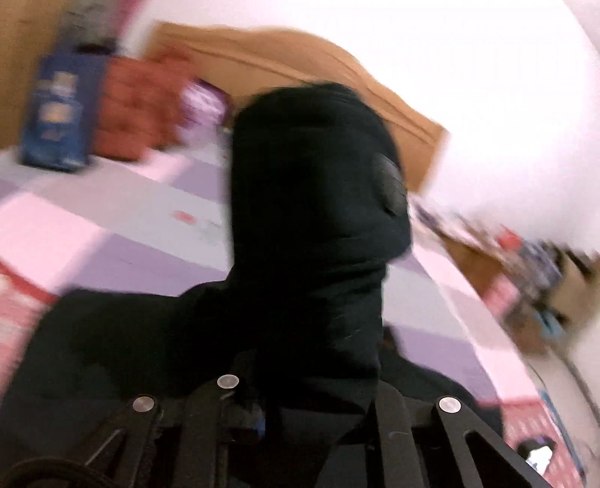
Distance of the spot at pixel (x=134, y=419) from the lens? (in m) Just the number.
0.048
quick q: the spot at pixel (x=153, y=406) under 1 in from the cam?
No
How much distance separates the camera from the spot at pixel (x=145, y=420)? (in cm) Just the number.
4.9
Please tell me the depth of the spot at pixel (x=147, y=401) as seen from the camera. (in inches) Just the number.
2.3
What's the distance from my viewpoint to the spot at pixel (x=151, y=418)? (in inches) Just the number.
2.0
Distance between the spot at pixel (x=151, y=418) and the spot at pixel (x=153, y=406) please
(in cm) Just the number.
0.6
